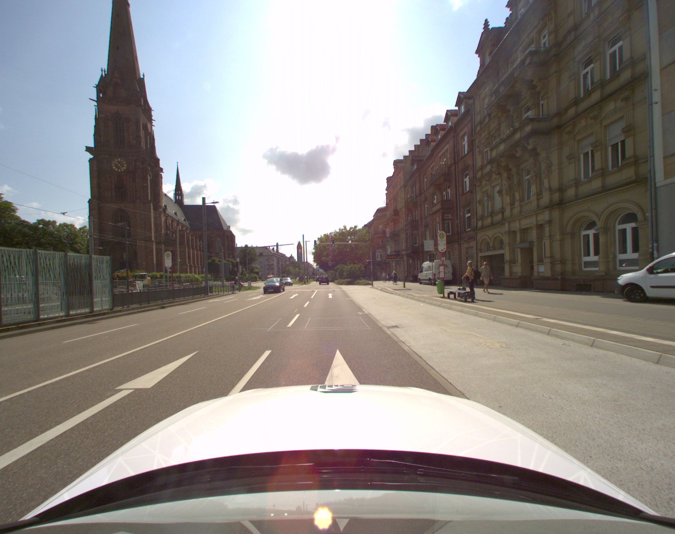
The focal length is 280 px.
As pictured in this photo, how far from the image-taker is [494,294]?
15920 mm

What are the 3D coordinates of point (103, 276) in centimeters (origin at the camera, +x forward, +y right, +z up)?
(1357, -1151, -47)

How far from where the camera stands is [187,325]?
9272 mm

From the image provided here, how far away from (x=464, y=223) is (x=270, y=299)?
65.1 feet

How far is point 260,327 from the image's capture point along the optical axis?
28.5 ft

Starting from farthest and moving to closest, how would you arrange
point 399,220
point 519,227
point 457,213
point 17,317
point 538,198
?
point 399,220
point 457,213
point 519,227
point 538,198
point 17,317

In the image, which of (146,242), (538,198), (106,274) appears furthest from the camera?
(146,242)

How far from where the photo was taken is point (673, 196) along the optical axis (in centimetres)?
1144

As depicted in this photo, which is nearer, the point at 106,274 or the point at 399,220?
the point at 106,274

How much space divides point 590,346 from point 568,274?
1382 cm

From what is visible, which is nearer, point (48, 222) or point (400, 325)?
point (400, 325)

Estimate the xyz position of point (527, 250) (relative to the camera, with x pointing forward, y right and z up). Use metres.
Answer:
(19.46, 12.68, 1.03)

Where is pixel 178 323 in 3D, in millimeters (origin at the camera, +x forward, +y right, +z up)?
(10203, -5886, -2047)

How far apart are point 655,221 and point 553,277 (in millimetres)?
5263

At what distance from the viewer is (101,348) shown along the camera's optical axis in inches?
258

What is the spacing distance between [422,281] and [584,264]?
1745cm

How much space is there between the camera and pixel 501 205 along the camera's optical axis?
22159 millimetres

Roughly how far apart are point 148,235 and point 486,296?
76176 mm

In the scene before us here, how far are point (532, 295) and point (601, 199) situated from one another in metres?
5.48

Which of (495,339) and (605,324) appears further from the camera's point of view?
(605,324)

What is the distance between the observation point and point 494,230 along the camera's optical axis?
76.1ft

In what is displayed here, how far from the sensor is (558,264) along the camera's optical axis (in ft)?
54.2

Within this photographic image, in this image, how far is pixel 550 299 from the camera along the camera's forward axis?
40.5ft
